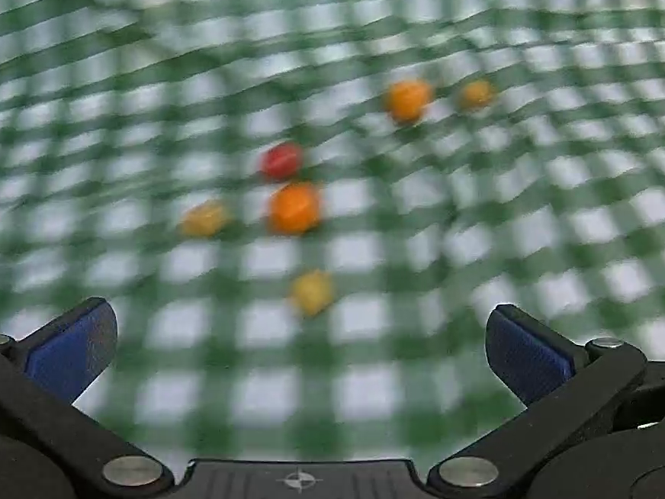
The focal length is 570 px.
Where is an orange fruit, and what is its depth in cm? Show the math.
Position in the image: (293, 209)
Edges: (293, 182), (293, 235)
Apparent size = 235 - 182 = 53 px
Real size ≈ 4.0 cm
Distance = focal length × real size / apparent size = 570 × 4.0 / 53 = 43.0 cm
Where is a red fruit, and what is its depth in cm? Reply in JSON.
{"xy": [282, 161], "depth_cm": 46.4}
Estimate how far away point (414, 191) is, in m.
0.44
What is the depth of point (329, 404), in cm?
30.9
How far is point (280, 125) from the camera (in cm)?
52.3
